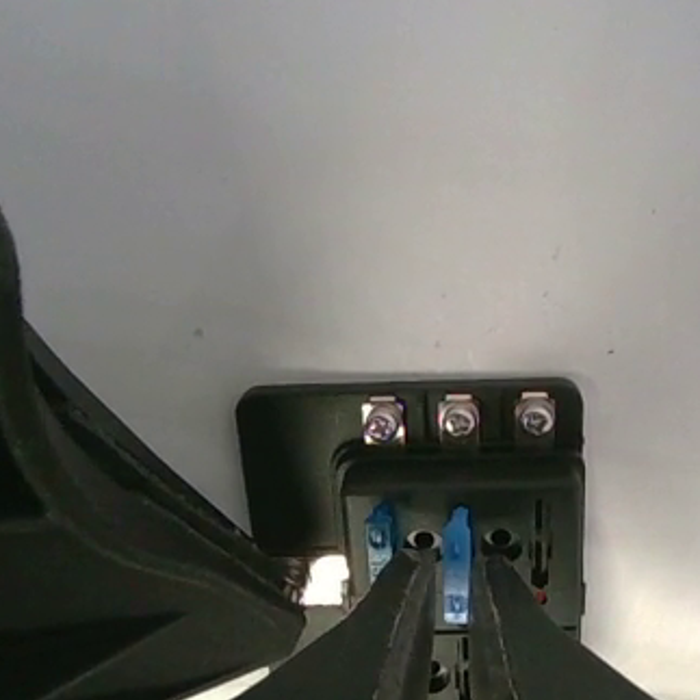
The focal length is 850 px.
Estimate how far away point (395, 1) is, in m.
0.148
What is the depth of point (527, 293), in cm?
16.8
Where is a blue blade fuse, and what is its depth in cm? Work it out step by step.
Location: (456, 538)
Opposite edges: (457, 508), (457, 623)
Span in pixels = 623 − 508 = 115 px
True span ≈ 2.3 cm
Distance = focal length × true span ÷ span in pixels = 850 × 2.3 ÷ 115 = 17.0 cm
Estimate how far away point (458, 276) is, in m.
0.167
